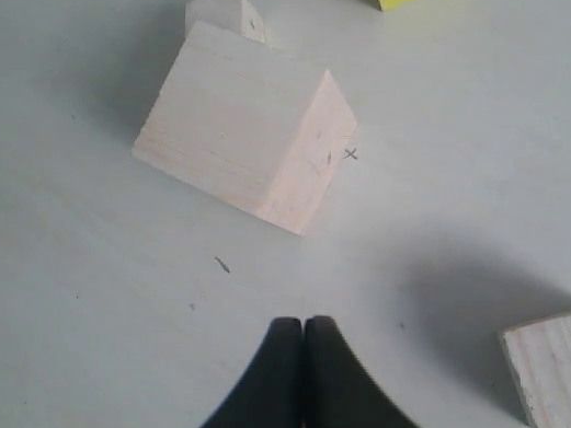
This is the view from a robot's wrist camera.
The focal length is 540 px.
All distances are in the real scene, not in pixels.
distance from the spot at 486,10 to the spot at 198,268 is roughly 9.3 inches
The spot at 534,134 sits 11.7 inches from the camera.
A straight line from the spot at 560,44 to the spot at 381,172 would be 4.7 inches long.
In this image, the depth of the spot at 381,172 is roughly 12.6 inches.
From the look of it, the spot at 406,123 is 12.6 inches from the camera.
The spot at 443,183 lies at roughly 12.1 inches from the camera.
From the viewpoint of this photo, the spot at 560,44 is 11.8 inches away.
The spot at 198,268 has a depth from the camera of 13.8 inches.
